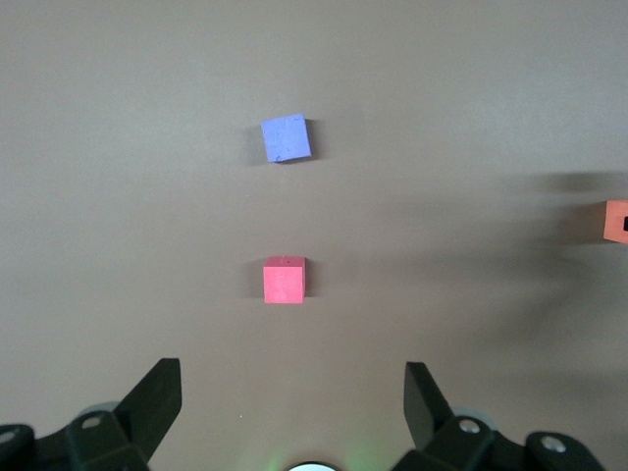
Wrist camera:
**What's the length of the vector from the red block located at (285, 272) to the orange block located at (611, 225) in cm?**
52.1cm

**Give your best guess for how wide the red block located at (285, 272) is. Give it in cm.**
6.2cm

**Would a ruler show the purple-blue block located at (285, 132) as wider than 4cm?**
yes

